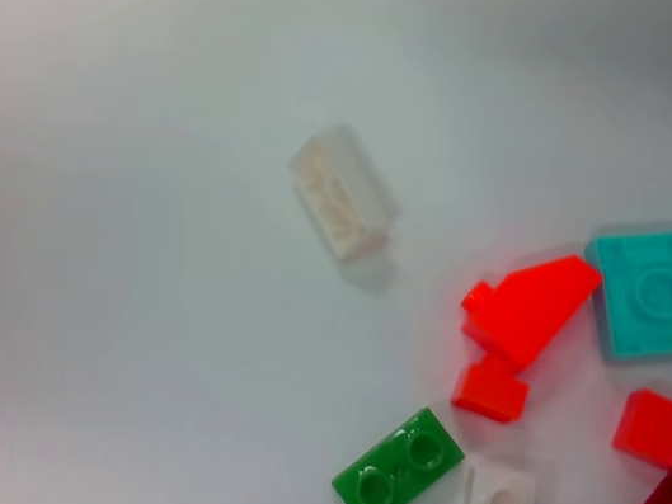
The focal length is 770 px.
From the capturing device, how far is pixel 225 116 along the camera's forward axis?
224mm

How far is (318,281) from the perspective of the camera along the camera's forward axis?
0.692ft

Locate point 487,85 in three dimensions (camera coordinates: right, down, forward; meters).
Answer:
(0.044, -0.049, 0.227)

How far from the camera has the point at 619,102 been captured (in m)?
0.225

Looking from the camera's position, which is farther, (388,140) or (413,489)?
(388,140)

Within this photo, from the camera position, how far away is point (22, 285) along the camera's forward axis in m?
0.210

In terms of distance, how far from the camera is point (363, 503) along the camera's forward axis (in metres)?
0.187

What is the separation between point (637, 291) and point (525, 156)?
4.8 cm

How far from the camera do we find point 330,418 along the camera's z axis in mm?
201

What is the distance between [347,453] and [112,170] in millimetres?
103

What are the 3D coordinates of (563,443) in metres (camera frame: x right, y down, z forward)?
(0.059, 0.049, 0.199)

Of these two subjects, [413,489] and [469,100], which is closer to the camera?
[413,489]

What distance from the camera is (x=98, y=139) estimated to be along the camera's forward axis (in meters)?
0.222

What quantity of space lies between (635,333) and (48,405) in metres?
0.153

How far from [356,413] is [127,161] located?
96 mm

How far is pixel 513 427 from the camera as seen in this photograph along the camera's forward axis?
7.89 inches

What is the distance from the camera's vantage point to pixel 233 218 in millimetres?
216

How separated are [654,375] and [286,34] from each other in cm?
14.1

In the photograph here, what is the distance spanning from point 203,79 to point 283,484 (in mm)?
117

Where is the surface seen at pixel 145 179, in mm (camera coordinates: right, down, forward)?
(-54, -21, 219)
